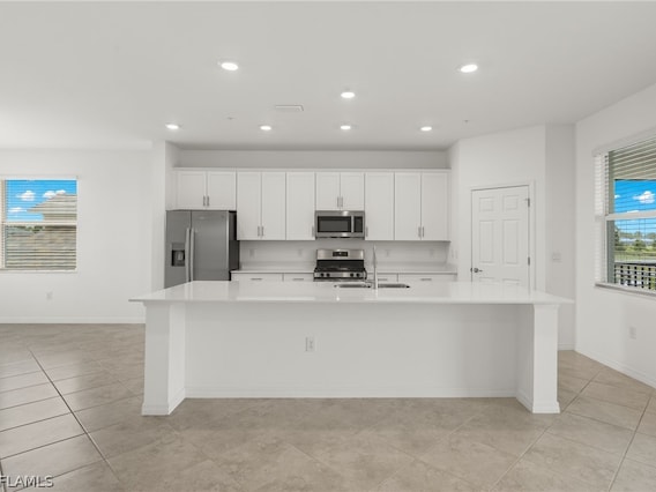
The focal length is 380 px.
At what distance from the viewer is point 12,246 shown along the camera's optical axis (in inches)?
239

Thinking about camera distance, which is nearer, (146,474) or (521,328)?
(146,474)

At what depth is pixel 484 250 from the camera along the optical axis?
4851 millimetres

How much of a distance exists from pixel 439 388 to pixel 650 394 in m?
1.76

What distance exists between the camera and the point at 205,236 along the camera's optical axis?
5.18m

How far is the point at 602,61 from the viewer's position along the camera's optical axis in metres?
2.82

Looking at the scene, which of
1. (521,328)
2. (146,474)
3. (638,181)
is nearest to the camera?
(146,474)

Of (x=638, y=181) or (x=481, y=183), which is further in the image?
(x=481, y=183)

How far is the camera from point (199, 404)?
9.48ft

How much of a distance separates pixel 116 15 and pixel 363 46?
61.6 inches

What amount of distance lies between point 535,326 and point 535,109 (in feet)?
7.80

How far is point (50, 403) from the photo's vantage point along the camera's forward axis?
298cm

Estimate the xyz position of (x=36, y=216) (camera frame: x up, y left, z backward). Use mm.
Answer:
(455, 4492, -6049)

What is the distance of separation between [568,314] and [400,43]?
3.60 m

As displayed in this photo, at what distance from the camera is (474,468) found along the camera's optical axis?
6.62 ft

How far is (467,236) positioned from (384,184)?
53.9 inches

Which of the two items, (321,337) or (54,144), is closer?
(321,337)

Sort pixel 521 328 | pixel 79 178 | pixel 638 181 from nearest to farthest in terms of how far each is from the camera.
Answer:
1. pixel 521 328
2. pixel 638 181
3. pixel 79 178

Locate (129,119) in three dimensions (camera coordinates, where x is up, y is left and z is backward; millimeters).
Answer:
(1431, 2234, -4396)

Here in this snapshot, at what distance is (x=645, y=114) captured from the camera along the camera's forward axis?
3324 mm

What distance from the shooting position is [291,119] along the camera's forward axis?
429 centimetres

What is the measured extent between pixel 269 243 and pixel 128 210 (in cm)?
224

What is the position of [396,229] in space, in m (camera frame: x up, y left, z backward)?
(0.24, -1.00, -5.48)
